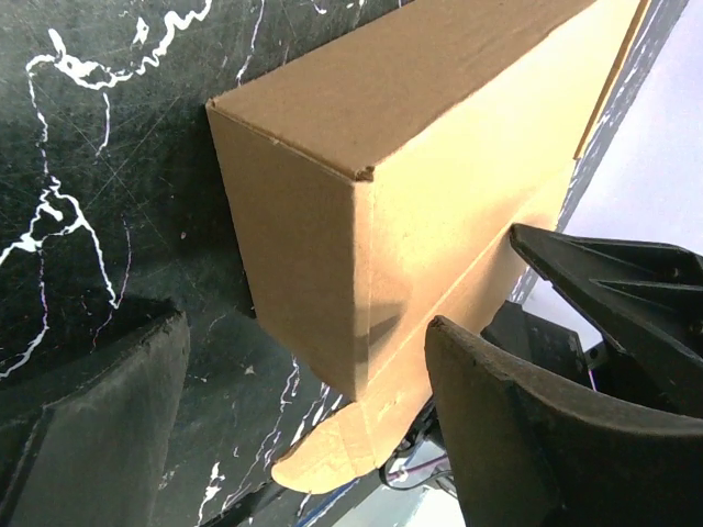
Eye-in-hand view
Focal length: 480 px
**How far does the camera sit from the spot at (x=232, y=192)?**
roughly 13.3 centimetres

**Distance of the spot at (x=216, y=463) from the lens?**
roughly 21.1 centimetres

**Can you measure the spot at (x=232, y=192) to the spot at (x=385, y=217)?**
roughly 4.9 centimetres

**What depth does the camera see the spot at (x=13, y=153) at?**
roughly 8.7 centimetres

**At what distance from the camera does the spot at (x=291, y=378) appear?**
roughly 23.0 centimetres

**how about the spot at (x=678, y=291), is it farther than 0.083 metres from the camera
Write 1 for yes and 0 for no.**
1

